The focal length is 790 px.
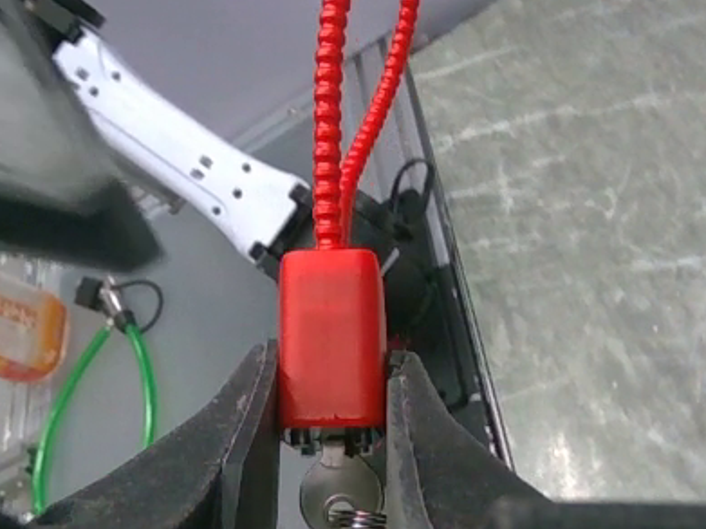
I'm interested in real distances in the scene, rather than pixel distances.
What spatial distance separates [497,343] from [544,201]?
0.377ft

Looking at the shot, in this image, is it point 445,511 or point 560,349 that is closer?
point 445,511

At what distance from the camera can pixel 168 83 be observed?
0.795 metres

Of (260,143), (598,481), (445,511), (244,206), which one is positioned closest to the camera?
(445,511)

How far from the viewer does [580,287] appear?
1.775 feet

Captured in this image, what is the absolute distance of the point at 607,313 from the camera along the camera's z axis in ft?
1.709

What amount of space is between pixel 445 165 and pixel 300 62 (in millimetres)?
212

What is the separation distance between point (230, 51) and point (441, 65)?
0.208 metres

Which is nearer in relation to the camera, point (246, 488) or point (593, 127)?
point (246, 488)

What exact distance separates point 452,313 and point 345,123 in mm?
249

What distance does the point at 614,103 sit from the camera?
58.5cm

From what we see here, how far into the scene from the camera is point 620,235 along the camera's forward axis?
53.8 centimetres

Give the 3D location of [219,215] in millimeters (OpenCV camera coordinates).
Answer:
(-88, -32, 521)

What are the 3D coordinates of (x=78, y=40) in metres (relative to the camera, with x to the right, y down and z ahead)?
(-0.183, -0.149, 0.525)

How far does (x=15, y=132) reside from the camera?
188mm

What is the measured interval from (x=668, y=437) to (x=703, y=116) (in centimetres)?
22.5

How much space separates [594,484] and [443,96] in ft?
1.204

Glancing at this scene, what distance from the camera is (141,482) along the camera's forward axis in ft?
0.262

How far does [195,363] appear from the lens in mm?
745

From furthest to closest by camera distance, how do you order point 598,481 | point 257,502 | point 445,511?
1. point 598,481
2. point 257,502
3. point 445,511

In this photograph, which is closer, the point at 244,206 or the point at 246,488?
the point at 246,488

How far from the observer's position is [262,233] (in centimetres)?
51.3

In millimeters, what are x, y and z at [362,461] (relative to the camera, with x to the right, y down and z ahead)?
(1, 22, 89)
